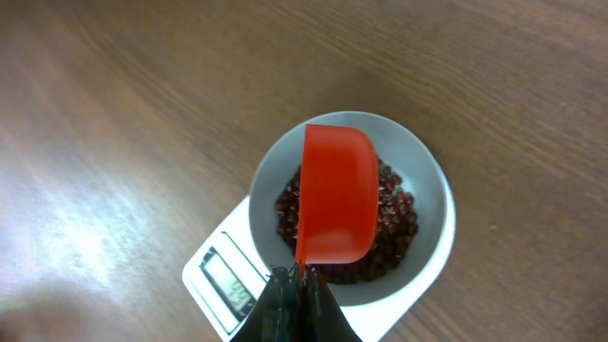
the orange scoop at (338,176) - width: 28 mm
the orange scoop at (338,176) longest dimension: 51 mm
